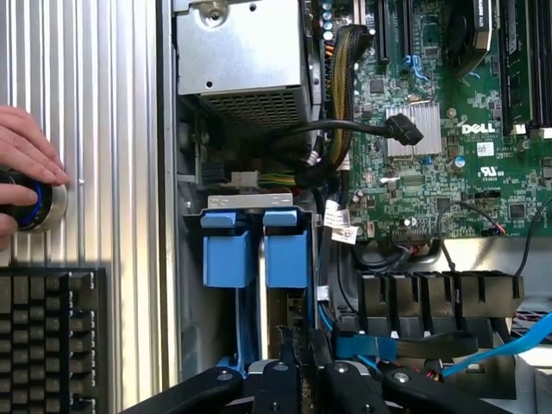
Is the keyboard at pixel [52, 337] more in the foreground than point [200, 160]? Answer in JSON. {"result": false}
What distance is the round button at pixel [34, 207] from the camera at? Answer in mm. Answer in JSON. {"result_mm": 336}
Is point [104, 218] or is point [223, 147] the farther one from the camera? Answer in JSON. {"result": "point [104, 218]"}
What is the distance between the camera and point [530, 290]? Answer in mm. Answer in JSON. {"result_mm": 290}
Tell me the distance between the camera and point [402, 258]. Answer in mm. Answer in JSON. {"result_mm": 284}
Could you estimate how far point [262, 121] is from the camera? Answer in mm. Answer in JSON. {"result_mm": 219}
